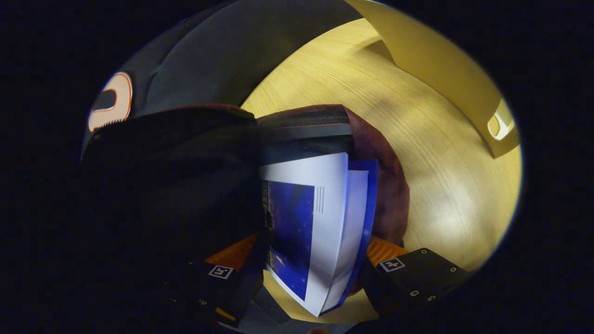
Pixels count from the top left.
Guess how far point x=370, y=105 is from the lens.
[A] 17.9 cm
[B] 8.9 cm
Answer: A
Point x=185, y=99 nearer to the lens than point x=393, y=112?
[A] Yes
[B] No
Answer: B
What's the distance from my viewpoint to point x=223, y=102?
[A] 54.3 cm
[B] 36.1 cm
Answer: B
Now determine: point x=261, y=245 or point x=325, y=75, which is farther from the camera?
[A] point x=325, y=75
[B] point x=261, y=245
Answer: A
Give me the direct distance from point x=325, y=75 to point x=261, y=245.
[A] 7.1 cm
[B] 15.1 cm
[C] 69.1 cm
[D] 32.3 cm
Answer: D
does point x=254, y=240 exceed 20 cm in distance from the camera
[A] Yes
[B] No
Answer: B
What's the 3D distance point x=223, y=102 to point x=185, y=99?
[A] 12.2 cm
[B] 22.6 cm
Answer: A
